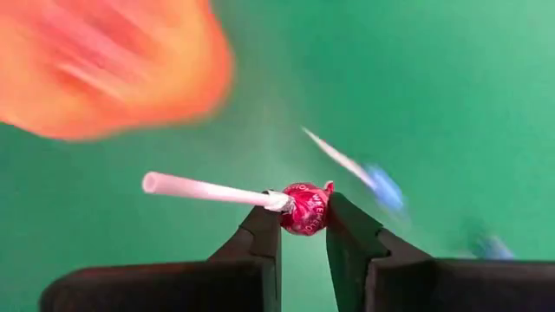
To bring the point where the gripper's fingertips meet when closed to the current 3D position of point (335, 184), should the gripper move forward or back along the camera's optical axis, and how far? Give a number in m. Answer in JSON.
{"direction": "forward", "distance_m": 0.132}

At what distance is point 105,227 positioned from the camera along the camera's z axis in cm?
27.0

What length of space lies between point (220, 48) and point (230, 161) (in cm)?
9.9

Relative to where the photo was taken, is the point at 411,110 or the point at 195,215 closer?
the point at 411,110

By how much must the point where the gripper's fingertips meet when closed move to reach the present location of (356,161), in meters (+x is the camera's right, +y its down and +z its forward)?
(0.053, -0.014, 0.129)

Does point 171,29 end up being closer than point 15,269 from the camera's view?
Yes

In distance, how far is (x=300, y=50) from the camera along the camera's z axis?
238mm

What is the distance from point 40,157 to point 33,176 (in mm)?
21

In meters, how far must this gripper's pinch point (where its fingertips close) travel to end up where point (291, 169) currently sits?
0.136

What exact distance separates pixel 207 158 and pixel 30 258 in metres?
0.215

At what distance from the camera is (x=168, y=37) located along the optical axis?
22.6cm

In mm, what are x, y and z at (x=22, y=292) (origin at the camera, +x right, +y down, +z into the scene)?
(-264, 139, 285)

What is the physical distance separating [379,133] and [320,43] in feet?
0.294

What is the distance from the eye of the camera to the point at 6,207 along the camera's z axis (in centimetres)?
28.1

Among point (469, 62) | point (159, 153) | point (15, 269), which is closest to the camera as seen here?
point (469, 62)

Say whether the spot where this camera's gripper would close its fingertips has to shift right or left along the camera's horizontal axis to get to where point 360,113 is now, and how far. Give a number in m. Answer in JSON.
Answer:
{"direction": "right", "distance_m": 0.056}

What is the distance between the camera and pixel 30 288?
284 mm

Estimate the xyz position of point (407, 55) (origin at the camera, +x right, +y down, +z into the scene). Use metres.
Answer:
(0.103, -0.082, 0.228)

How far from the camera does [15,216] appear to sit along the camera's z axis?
28.0 centimetres

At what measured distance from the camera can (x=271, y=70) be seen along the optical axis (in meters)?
0.241

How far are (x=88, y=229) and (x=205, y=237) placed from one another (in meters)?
0.120

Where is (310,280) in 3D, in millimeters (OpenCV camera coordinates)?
(26, 110, 250)

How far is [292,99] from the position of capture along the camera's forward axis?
24.1 centimetres

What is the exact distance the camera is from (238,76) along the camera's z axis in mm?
245

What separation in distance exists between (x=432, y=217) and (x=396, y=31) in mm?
157

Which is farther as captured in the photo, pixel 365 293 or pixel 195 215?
pixel 195 215

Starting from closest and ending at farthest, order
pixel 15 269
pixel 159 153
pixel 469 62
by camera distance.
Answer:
pixel 469 62 → pixel 159 153 → pixel 15 269
